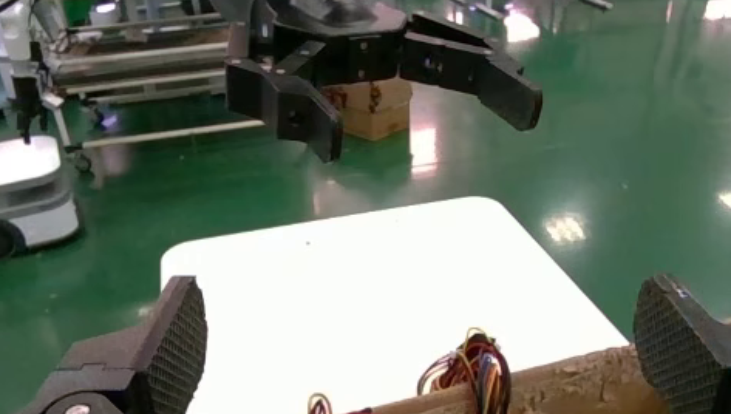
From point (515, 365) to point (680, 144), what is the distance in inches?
104.22

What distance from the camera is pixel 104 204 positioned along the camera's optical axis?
2.850 meters

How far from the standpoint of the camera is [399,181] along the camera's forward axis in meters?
2.909

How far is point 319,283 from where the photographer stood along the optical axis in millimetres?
983

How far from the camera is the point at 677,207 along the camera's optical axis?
2609mm

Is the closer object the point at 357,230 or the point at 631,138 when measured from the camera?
the point at 357,230

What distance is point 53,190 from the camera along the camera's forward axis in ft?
8.065

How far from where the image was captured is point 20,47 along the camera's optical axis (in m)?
2.243

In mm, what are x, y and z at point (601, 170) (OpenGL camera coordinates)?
(1022, 153, -2916)

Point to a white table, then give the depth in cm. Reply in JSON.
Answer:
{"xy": [379, 283], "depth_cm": 97.7}

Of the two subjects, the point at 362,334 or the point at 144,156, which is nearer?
the point at 362,334

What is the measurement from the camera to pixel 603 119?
3371 millimetres

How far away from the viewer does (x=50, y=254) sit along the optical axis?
252.1 centimetres

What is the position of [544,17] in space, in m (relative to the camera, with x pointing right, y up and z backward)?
(1.323, 1.387, -5.063)

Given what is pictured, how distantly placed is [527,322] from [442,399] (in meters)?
0.513

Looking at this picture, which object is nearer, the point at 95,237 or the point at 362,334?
the point at 362,334

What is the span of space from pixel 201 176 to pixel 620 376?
2762mm

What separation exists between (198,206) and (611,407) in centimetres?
251.8
